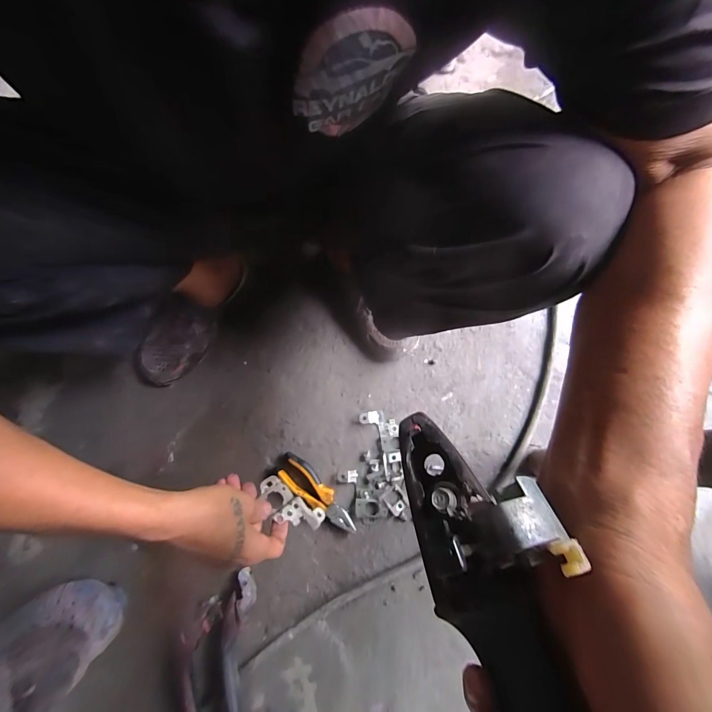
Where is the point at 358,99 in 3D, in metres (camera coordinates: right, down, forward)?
(0.002, -0.163, 0.206)

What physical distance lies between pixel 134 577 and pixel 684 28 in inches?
30.15

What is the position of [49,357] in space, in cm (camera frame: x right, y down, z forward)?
(-56.2, 0.3, 59.5)

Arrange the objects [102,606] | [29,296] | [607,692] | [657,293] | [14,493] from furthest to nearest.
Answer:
[102,606] > [29,296] > [14,493] > [657,293] > [607,692]

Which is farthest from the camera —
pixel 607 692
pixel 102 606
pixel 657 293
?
pixel 102 606

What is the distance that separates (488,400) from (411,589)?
0.33m

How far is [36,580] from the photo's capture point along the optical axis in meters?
0.49

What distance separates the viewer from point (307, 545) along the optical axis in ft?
1.72

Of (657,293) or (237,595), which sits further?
(237,595)

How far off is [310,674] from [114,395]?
1.839 feet

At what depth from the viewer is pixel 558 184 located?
0.618ft

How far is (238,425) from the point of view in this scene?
58.0 cm

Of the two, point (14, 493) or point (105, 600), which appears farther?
point (105, 600)

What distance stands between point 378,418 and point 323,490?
148mm

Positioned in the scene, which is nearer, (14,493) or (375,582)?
(14,493)

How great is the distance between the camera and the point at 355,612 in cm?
49.4

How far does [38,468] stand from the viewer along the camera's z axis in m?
0.23

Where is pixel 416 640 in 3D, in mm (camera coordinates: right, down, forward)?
(90, 421, 479)

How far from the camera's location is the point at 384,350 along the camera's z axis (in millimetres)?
563

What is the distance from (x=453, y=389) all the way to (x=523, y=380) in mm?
125

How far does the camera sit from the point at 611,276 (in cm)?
20.8

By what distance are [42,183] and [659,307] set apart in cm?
42.0

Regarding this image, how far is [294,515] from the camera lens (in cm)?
39.7
